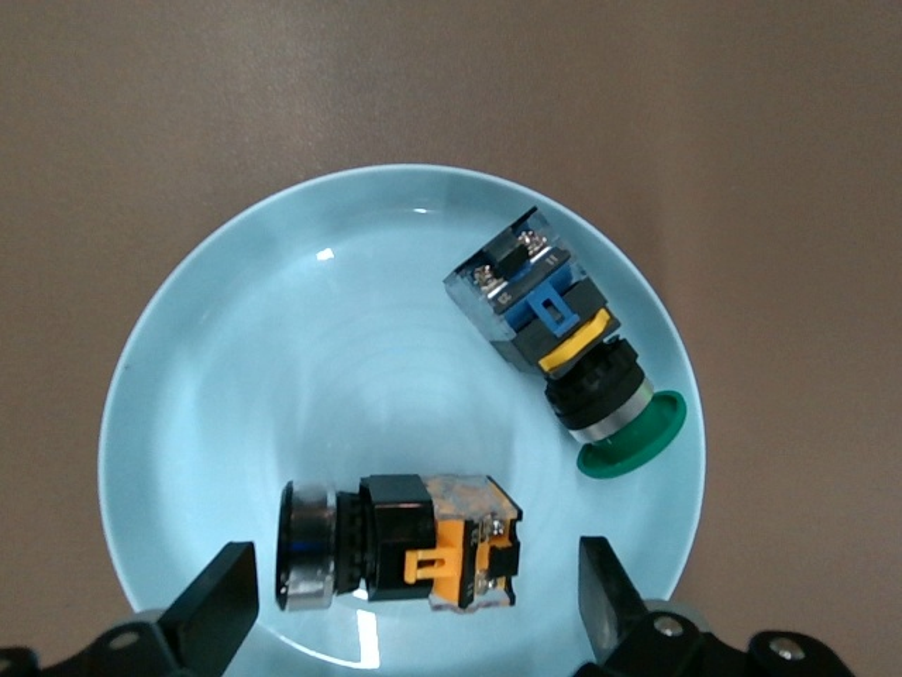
- Next target the plate at pixel [238, 368]: what gripper-frame move gets the fingertips there?
- 6.0 cm left, 5.3 cm up, 1.7 cm forward.
- distance gripper fingertips→the switch at pixel [400, 543]?
- 1.7 cm.
